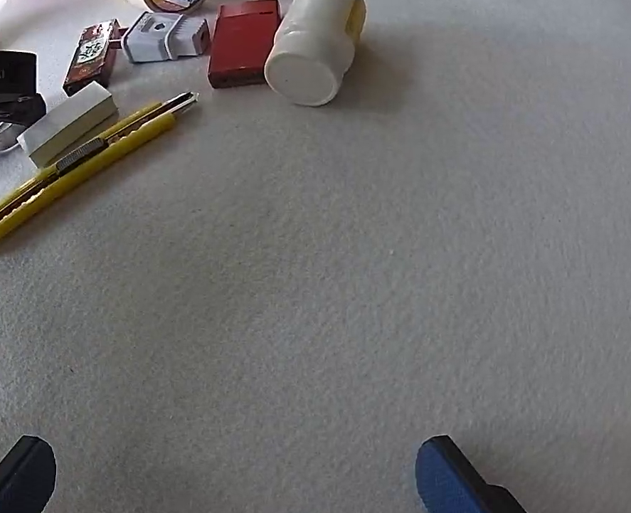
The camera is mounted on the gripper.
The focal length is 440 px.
camera range to the surface at [113, 47] ... 20.9 cm
the surface at [461, 229] camera range ... 15.0 cm
depth to the surface at [20, 173] ... 17.5 cm
est. distance the surface at [461, 229] to the surface at [275, 49] ... 9.9 cm
the surface at [510, 163] distance to camera ... 16.6 cm
spatial distance the surface at [395, 243] to the surface at [20, 173] ... 17.3 cm
spatial distance the surface at [510, 163] to the surface at [113, 47] ... 21.0 cm
